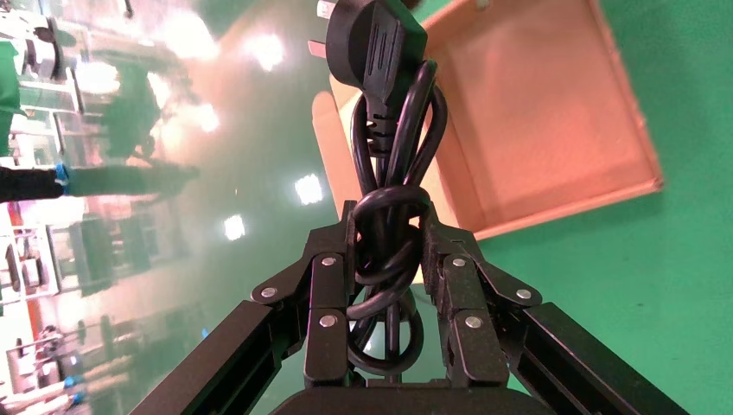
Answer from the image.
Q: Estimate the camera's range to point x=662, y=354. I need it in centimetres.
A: 36.7
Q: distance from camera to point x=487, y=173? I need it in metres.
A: 0.448
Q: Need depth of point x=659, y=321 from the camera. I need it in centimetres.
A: 36.5
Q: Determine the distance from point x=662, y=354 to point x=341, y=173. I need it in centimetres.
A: 45.2
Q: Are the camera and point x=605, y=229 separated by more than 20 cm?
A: Yes
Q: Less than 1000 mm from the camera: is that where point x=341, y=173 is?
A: Yes
